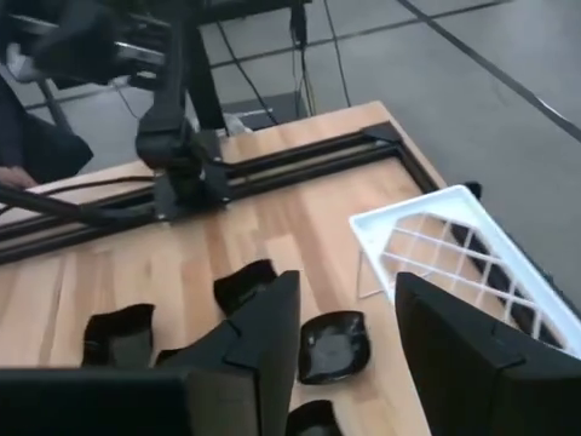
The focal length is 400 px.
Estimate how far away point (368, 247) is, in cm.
39.4
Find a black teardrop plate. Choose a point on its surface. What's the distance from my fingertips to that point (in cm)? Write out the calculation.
Where the fingertips would meet: pixel (349, 286), depth ≈ 10.9 cm
Black teardrop plate: pixel (333, 356), depth ≈ 46.0 cm
Forward = object depth - fingertip depth = 46.0 - 10.9 = 35.1 cm
Right of the fingertips ≈ 1.6 cm
Down from the fingertips ≈ 14.2 cm
Total distance = √(forward² + right² + down²) = √(35.1² + 1.6² + 14.2²) = 37.9 cm
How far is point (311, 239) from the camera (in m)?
0.601
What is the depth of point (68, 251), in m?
0.622
